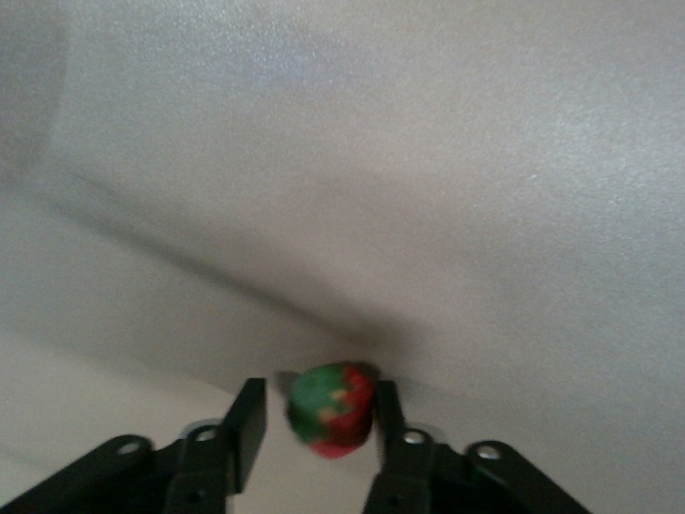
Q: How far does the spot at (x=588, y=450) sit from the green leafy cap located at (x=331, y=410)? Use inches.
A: 4.1
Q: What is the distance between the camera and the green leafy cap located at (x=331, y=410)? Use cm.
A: 14.2
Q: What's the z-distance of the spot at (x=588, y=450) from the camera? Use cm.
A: 16.2
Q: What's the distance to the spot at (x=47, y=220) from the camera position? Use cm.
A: 16.0
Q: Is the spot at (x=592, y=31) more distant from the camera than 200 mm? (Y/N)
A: N
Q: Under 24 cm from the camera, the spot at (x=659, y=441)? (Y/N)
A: Y
